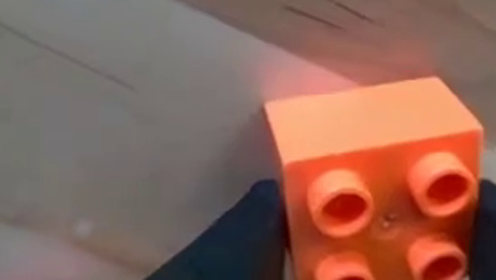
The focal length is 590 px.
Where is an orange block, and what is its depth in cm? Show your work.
Position in the image: (380, 144)
Edge pixels: (287, 210), (477, 179)
Size in the image = √((477 − 287)² + (210 − 179)²) = 193 px
Real size ≈ 2.9 cm
Depth = focal length × real size / size in the image = 590 × 2.9 / 193 = 8.9 cm
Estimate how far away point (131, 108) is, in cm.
9.7
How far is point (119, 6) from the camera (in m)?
0.09
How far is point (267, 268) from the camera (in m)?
0.08
